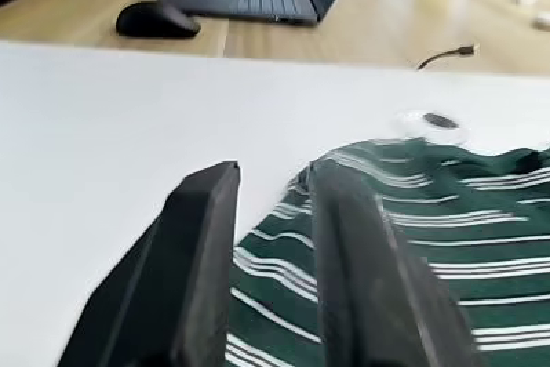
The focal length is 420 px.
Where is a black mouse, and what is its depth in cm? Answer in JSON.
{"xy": [153, 21], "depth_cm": 45.9}
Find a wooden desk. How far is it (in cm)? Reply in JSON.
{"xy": [527, 35], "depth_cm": 60.0}
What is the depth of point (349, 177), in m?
0.082
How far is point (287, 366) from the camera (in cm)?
16.0
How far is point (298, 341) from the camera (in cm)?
16.8
